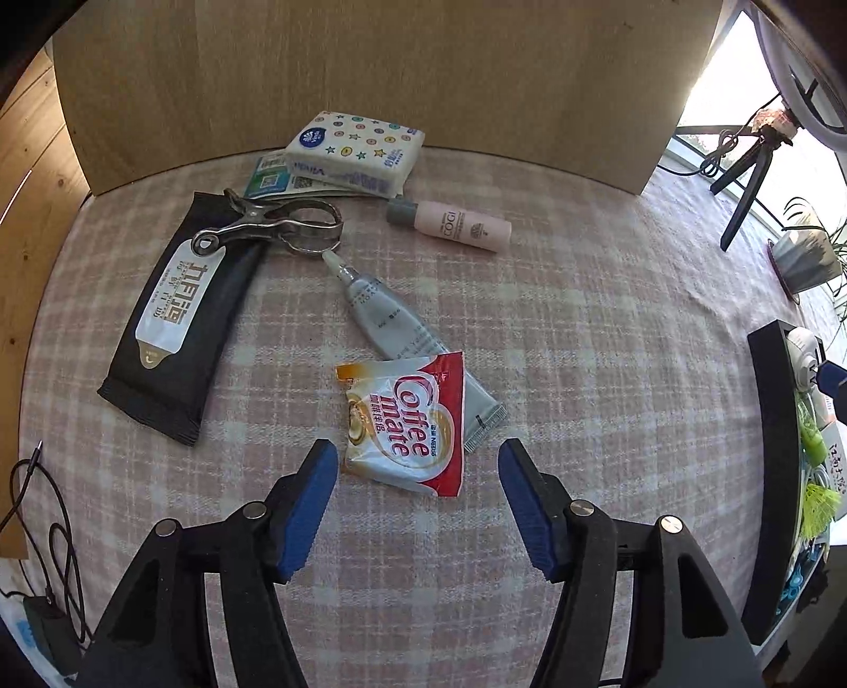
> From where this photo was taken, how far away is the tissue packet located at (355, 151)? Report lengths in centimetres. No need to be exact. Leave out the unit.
15
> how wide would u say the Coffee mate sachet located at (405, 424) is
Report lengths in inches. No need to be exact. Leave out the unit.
2
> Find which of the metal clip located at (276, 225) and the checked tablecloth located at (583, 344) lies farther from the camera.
checked tablecloth
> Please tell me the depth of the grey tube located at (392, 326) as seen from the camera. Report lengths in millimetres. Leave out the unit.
150
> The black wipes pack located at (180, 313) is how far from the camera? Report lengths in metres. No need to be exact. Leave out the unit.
0.13
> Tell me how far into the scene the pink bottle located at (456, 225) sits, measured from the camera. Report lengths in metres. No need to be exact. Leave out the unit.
0.17
